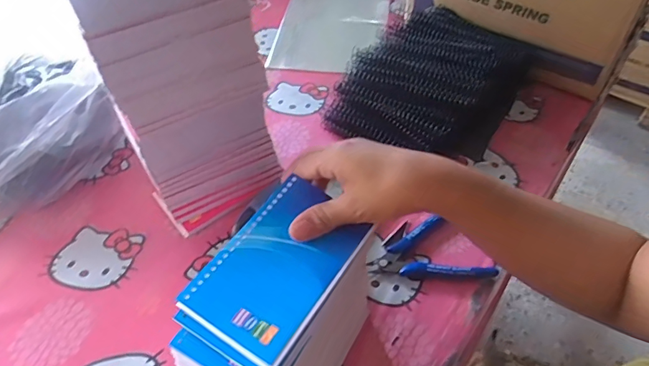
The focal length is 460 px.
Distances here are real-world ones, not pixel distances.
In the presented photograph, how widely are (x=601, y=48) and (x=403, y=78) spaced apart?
0.259 m

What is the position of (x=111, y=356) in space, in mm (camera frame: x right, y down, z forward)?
(-186, 152, 417)

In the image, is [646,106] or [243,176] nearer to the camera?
[243,176]

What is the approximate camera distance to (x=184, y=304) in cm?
31.5

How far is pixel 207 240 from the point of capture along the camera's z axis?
0.495 metres

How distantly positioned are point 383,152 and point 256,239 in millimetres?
114

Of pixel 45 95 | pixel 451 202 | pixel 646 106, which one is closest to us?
pixel 451 202

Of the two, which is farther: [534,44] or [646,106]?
[646,106]

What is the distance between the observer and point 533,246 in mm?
342

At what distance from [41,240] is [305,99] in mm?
355

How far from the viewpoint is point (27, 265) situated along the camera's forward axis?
48.3cm

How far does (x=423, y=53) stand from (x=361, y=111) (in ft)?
0.377

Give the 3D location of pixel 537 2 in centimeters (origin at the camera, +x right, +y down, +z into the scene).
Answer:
(27.4, -23.2, 58.5)

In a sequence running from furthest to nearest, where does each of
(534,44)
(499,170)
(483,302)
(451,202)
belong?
(534,44)
(499,170)
(483,302)
(451,202)

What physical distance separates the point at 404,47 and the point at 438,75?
0.254 feet

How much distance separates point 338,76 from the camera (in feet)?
2.207

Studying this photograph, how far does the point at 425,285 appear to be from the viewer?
0.448 m

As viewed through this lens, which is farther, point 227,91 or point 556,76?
point 556,76

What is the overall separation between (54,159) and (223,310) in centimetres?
30.6

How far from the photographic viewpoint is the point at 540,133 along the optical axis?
0.592 m

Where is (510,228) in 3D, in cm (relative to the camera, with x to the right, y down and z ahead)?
(13.7, 3.3, 33.8)

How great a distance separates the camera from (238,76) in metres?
0.443

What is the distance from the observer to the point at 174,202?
49.9cm
